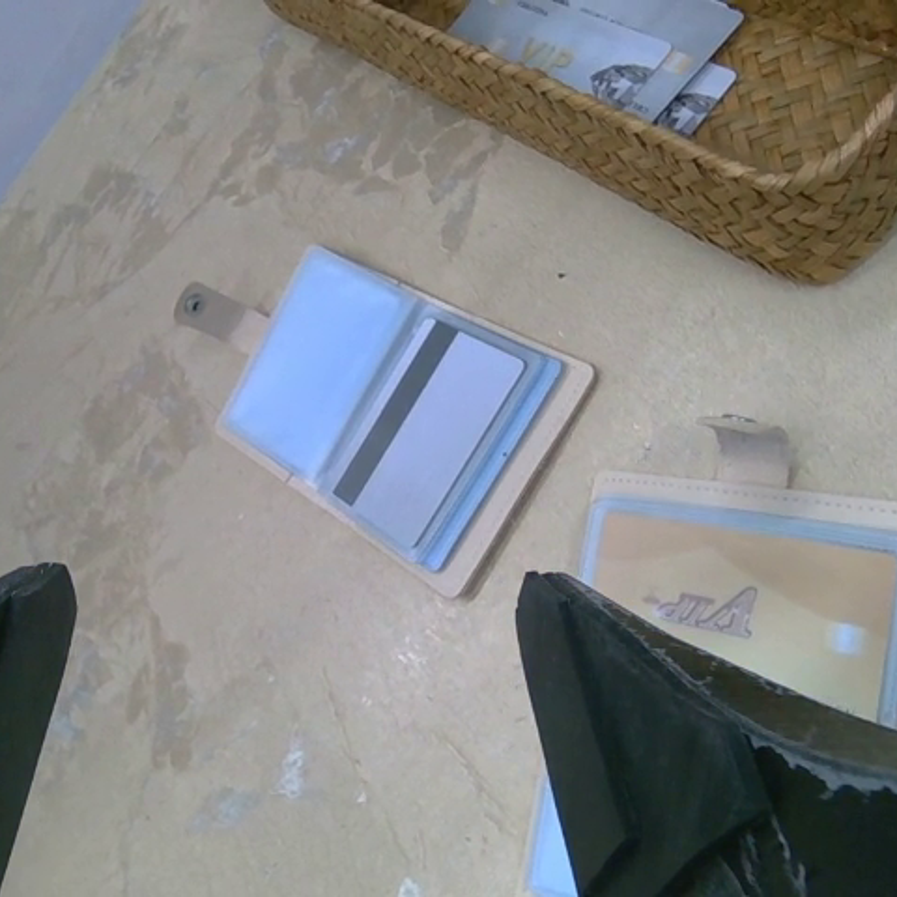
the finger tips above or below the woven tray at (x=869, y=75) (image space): below
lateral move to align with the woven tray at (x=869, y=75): right 20 centimetres
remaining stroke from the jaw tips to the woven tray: 20 centimetres
